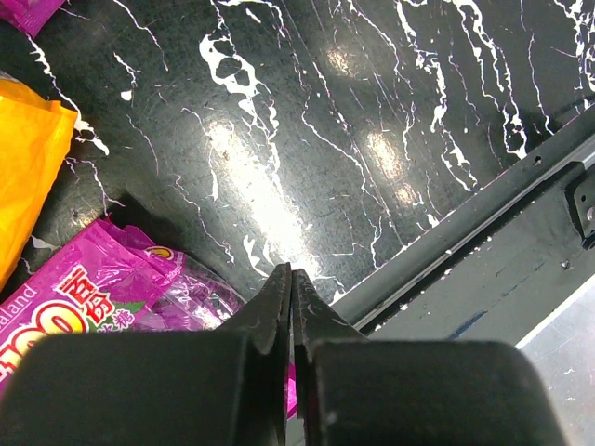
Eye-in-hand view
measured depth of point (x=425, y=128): 27.7 centimeters
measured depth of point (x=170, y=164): 22.3 centimeters
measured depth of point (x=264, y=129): 23.8 centimeters
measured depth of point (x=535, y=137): 31.6 centimeters
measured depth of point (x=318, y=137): 25.1 centimeters
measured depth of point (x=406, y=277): 30.4 centimeters
